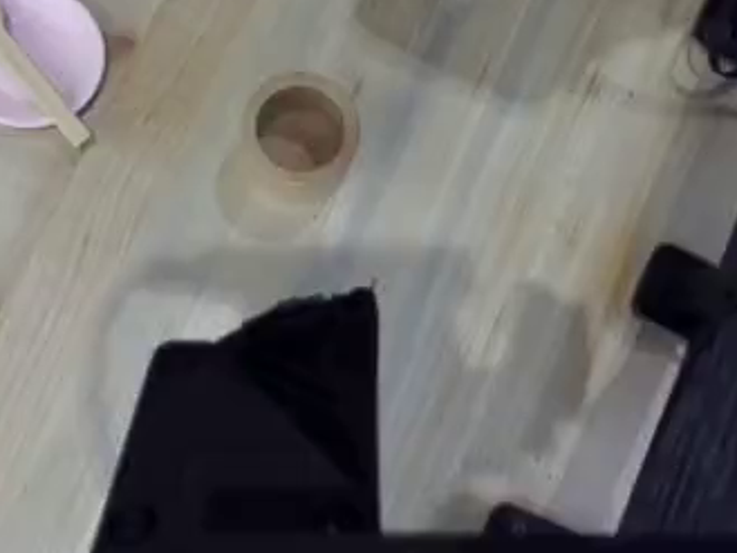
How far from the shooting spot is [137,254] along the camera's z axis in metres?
0.444

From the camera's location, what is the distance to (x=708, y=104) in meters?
0.490

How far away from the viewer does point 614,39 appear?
0.485 metres

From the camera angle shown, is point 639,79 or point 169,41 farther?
point 639,79

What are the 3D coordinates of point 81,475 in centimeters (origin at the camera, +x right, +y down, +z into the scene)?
(-15.0, 10.4, 43.2)

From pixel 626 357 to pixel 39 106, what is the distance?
0.354 m

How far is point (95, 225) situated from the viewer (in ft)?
1.451

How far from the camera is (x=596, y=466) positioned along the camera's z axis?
46.5cm

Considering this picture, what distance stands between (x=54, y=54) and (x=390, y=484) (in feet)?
0.976

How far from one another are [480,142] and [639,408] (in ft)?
0.587

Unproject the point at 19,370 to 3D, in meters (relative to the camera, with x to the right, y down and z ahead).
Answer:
(-0.183, 0.049, 0.433)

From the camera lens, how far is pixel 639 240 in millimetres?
478

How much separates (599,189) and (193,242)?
0.773 ft

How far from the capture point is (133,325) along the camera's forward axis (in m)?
0.441

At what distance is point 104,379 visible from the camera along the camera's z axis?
1.434 feet

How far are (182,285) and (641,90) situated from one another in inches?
11.51

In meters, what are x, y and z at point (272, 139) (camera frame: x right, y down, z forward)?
(-0.051, -0.073, 0.434)

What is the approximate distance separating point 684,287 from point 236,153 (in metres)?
0.263

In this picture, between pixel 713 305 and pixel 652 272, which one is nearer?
pixel 713 305

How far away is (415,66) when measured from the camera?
46.9 cm
